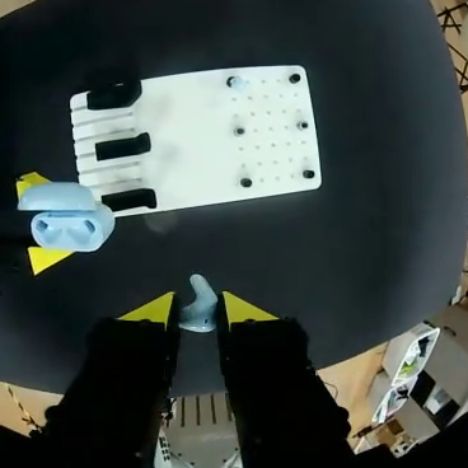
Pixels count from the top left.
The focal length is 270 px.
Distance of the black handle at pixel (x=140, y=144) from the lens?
It's 274 mm away.
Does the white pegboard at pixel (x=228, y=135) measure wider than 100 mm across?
yes
